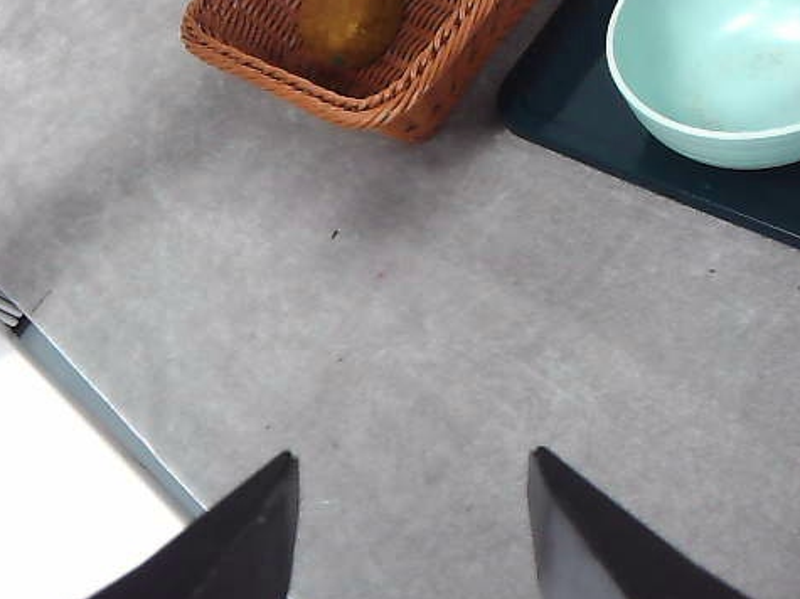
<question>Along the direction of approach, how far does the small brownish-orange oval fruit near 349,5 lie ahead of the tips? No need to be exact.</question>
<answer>Something like 35 cm.</answer>
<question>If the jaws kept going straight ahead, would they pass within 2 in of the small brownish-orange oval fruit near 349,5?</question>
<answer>no</answer>
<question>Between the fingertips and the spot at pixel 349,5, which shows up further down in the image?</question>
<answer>In the image, the fingertips appear further down.</answer>
